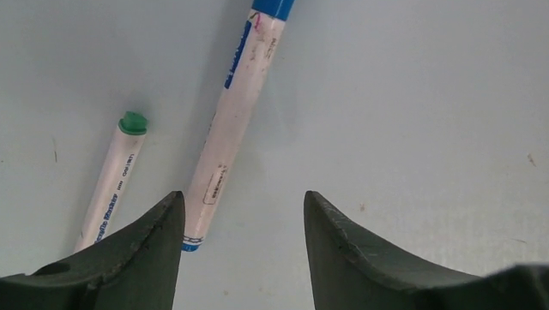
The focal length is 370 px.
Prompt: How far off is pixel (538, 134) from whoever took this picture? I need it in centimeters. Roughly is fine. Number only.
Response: 17

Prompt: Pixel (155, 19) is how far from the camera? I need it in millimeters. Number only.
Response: 152

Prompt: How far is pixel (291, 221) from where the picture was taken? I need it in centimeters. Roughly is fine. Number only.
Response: 18

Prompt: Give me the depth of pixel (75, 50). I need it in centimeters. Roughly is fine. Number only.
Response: 16

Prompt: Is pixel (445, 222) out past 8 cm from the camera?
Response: yep

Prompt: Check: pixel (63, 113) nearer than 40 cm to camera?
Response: yep

